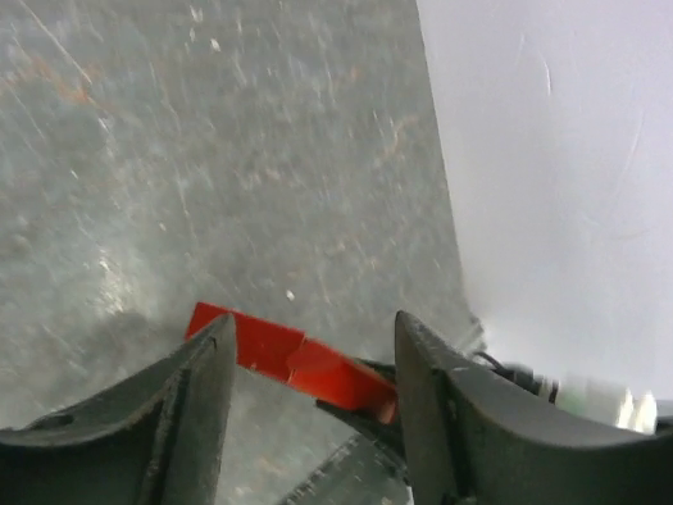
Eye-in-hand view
between the spot at pixel (178, 494) and the spot at pixel (328, 276) which is further from camera
A. the spot at pixel (328, 276) B. the spot at pixel (178, 494)
A.
Tell me whether the spot at pixel (480, 324) is closer to the camera than the spot at pixel (181, 0).
A. No B. Yes
A.
If I'm looking through this camera, how far away is the spot at pixel (95, 435)?
A. 63 mm B. 45 mm
A.
What's the depth of the spot at pixel (533, 199) in this frame?
A. 133 mm B. 240 mm C. 779 mm D. 432 mm
C.
What's the camera depth reading for the spot at pixel (465, 409)?
A. 82 mm B. 223 mm C. 135 mm
A.
Distance of the spot at pixel (328, 276) relative to the spot at pixel (480, 324)?
A. 2737 mm B. 1512 mm C. 836 mm D. 462 mm
D.
